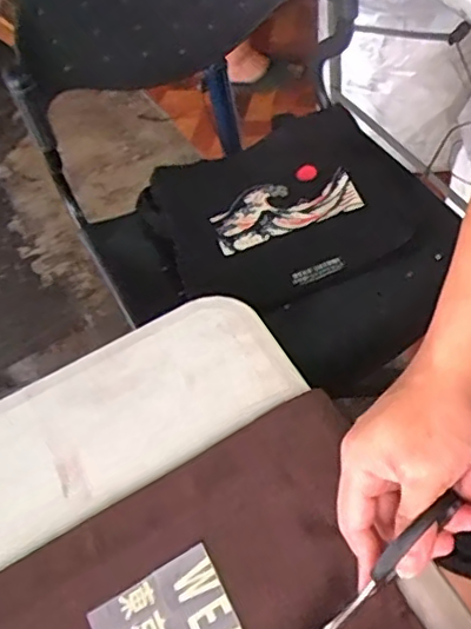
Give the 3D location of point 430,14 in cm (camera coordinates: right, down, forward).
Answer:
(41.5, -64.1, 132.6)

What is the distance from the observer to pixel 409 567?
0.369 meters

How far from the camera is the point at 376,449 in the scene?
0.385 meters

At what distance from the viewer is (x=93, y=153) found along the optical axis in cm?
187.1

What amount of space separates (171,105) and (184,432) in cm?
153.6

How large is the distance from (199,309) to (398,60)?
3.461ft

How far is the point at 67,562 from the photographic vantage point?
467 mm

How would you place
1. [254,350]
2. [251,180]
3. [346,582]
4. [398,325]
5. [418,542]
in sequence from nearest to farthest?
[418,542] < [346,582] < [254,350] < [398,325] < [251,180]

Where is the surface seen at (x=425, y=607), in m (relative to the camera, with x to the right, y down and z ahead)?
(0.115, 0.173, 0.413)

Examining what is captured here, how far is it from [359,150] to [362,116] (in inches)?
19.52

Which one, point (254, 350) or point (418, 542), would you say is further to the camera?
point (254, 350)

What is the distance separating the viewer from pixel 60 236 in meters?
1.709

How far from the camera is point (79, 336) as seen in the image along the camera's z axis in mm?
1554

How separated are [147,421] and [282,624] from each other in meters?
0.169

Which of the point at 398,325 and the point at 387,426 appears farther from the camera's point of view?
the point at 398,325

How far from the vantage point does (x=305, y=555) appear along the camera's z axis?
443 mm

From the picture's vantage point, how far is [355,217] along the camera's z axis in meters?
0.887

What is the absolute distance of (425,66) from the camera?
1385 mm

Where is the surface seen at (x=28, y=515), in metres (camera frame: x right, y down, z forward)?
(-0.136, 0.132, 0.495)

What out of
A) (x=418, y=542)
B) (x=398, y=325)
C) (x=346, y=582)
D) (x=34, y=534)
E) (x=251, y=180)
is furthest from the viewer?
(x=251, y=180)

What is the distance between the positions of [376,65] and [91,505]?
4.027 feet

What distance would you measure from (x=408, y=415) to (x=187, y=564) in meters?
0.178

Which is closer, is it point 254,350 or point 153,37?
point 254,350
